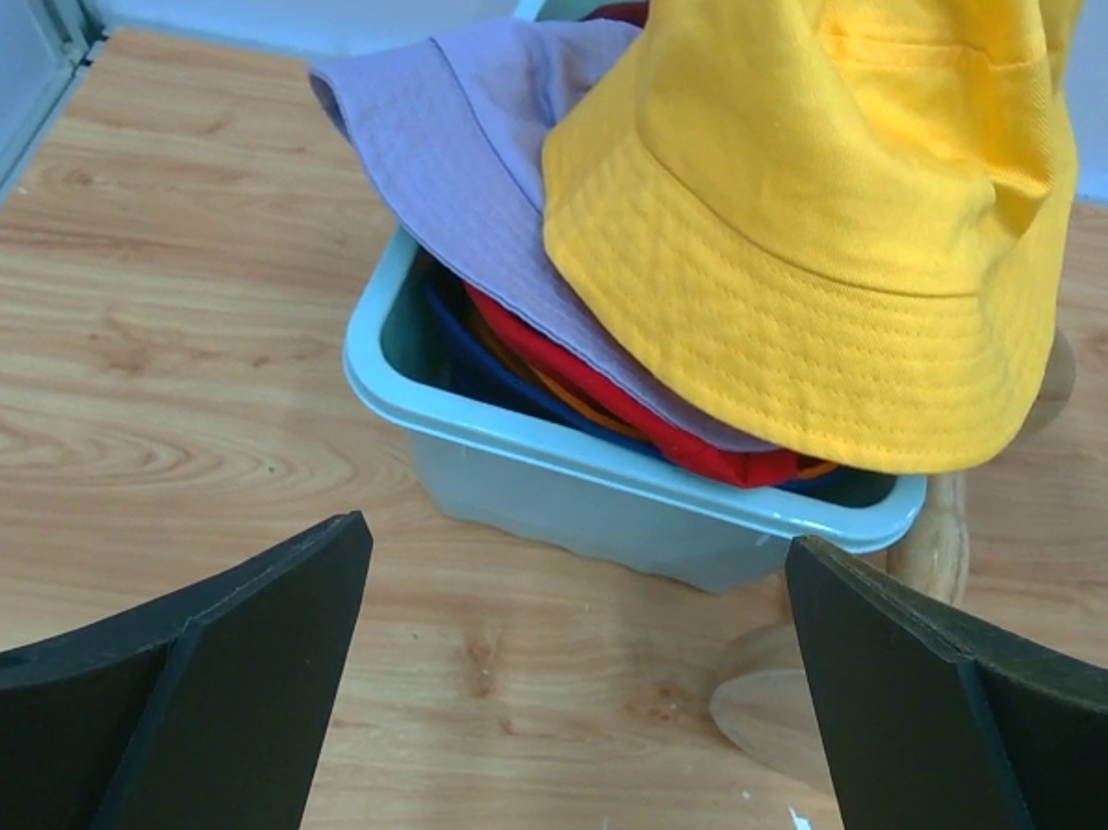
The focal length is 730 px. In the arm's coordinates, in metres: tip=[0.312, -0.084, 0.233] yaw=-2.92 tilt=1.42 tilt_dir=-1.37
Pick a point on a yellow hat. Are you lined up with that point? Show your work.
Yellow hat: pixel (811, 195)
Spot straight below the gripper: (511, 735)
Offset right in the image ≈ 0.054 m
Offset up in the image ≈ 0.089 m
Image right, in the arm's axes = (cos(yaw), sin(yaw)) = (cos(-2.92), sin(-2.92)) = (-0.976, -0.220)
Image up, in the arm's axes = (-sin(yaw), cos(yaw)) = (0.220, -0.976)
Move = offset right * image right + offset up * image up = 0.054 * (-0.976, -0.220) + 0.089 * (0.220, -0.976) = (-0.033, -0.099) m
New position = tip + move = (0.312, -0.084) + (-0.033, -0.099) = (0.279, -0.183) m
Length of the move = sqrt((-0.033)^2 + (-0.099)^2) = 0.104 m
Lined up (within 0.02 m)? 0.104 >= 0.02, so no
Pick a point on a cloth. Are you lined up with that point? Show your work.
Cloth: pixel (448, 116)
Spot straight below the gripper: (511, 735)
Offset right in the image ≈ -0.047 m
Offset up in the image ≈ 0.172 m
Image right, in the arm's axes = (cos(yaw), sin(yaw)) = (cos(-2.92), sin(-2.92)) = (-0.976, -0.220)
Image up, in the arm's axes = (-sin(yaw), cos(yaw)) = (0.220, -0.976)
Move = offset right * image right + offset up * image up = -0.047 * (-0.976, -0.220) + 0.172 * (0.220, -0.976) = (0.084, -0.158) m
New position = tip + move = (0.312, -0.084) + (0.084, -0.158) = (0.396, -0.242) m
Length of the move = sqrt(0.084^2 + (-0.158)^2) = 0.179 m
Lined up (within 0.02 m)? 0.179 >= 0.02, so no
